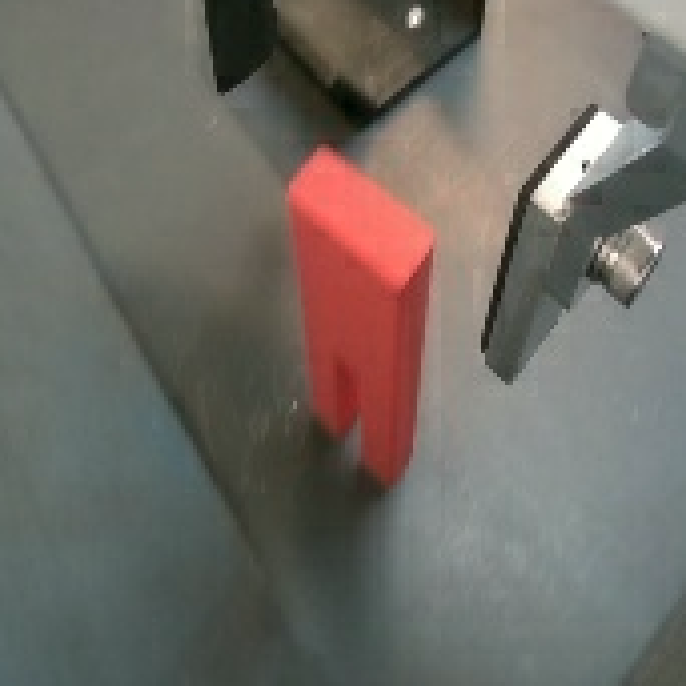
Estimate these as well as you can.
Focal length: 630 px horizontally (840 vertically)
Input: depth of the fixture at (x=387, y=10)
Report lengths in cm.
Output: 34.2 cm
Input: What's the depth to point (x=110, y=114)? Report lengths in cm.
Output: 32.9 cm
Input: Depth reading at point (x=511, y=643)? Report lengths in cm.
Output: 21.8 cm
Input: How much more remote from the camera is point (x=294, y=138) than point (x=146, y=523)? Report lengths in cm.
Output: 11.4 cm
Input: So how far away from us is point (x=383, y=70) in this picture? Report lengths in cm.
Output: 32.4 cm
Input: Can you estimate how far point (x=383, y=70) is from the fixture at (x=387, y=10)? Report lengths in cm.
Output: 3.7 cm
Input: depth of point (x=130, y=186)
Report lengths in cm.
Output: 30.8 cm
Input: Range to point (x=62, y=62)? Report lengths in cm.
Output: 34.8 cm
